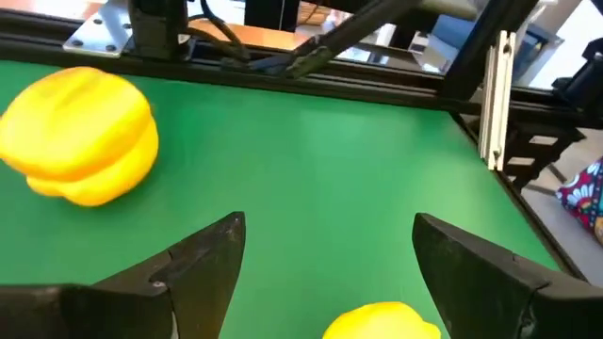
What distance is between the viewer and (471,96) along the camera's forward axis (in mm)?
380

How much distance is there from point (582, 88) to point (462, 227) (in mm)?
307

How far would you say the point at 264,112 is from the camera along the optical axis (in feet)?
1.101

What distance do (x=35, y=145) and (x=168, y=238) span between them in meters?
0.093

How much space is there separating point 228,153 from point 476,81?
0.299m

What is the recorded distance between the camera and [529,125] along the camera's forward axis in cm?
41.4

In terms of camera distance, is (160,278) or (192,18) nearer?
(160,278)

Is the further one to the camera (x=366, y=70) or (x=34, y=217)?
(x=366, y=70)

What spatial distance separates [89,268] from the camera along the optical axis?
188 millimetres

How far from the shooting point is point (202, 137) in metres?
0.289

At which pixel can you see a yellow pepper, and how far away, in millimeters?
[81, 137], 169 millimeters

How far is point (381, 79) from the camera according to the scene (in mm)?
394

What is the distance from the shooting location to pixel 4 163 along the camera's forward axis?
22.7cm

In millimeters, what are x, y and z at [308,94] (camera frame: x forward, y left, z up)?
(372, -5, 95)

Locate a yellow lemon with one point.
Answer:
[382, 323]

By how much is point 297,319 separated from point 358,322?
5.2cm

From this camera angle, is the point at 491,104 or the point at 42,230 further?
the point at 491,104

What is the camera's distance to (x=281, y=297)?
200 millimetres

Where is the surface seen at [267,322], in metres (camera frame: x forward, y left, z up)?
(0.187, 0.023, -0.092)
